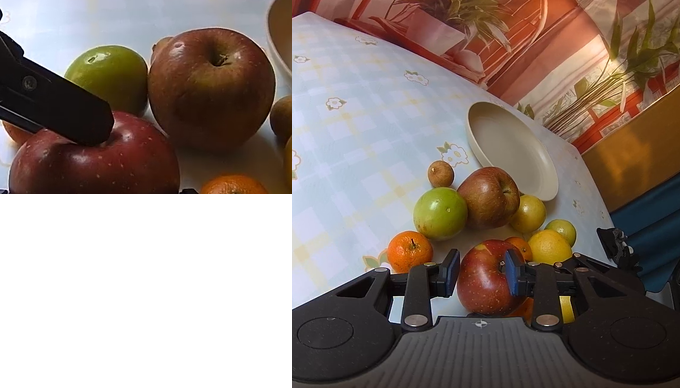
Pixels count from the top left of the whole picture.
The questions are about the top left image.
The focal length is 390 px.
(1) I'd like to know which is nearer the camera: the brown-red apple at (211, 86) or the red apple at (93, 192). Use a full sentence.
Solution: Of the two, the brown-red apple at (211, 86) and the red apple at (93, 192), the one nearest the camera is the red apple.
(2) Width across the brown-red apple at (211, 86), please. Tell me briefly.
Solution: For the brown-red apple at (211, 86), the width is 64 mm.
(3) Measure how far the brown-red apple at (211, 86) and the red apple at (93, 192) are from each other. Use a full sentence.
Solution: The 3D distance between the brown-red apple at (211, 86) and the red apple at (93, 192) comes to 86 mm.
